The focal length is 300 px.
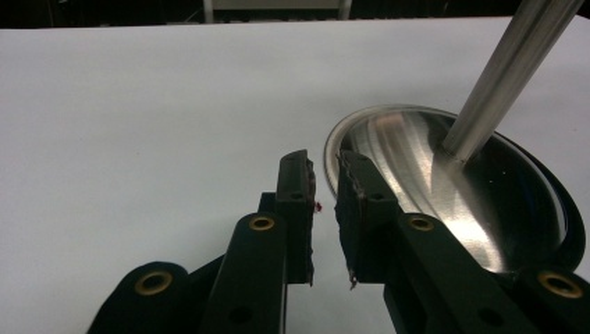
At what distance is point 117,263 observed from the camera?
0.405 ft

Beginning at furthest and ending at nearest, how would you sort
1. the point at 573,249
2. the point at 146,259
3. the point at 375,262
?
the point at 573,249 → the point at 146,259 → the point at 375,262

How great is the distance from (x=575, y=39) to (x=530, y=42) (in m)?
0.431

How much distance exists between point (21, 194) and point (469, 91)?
12.71 inches

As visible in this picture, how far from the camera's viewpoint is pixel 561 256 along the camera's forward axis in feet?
0.467

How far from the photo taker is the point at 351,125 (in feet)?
0.674

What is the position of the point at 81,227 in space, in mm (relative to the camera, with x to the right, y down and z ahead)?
(-95, 27, 133)

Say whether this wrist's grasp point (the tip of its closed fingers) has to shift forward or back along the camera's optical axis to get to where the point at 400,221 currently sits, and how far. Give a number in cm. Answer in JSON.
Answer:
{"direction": "back", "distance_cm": 4.2}

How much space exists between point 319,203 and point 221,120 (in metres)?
0.092

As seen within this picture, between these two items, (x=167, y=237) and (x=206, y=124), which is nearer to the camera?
(x=167, y=237)

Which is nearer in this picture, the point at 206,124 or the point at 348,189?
the point at 348,189

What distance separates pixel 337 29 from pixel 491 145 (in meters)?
0.220

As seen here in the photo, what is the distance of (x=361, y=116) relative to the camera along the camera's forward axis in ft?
0.707

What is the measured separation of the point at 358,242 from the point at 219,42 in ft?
0.885

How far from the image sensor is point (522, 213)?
160mm

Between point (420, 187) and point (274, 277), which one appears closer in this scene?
point (274, 277)

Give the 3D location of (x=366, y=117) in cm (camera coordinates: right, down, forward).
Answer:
(5.1, -3.5, 21.4)

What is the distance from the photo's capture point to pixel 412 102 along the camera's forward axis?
244 mm

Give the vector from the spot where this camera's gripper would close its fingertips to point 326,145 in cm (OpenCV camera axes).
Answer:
(1.0, -1.6, 7.7)

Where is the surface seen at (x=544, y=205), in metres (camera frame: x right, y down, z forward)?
(0.139, 0.021, 0.167)

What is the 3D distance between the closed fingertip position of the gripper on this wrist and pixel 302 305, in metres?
0.053

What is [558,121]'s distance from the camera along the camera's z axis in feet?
0.803

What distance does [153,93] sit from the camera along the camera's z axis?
0.215 metres

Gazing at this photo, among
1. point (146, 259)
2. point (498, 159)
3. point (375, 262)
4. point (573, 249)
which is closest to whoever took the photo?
point (375, 262)

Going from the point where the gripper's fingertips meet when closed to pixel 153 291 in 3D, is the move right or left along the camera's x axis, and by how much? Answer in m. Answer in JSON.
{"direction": "left", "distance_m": 0.036}

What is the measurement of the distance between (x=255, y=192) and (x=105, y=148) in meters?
0.092

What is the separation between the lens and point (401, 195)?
161mm
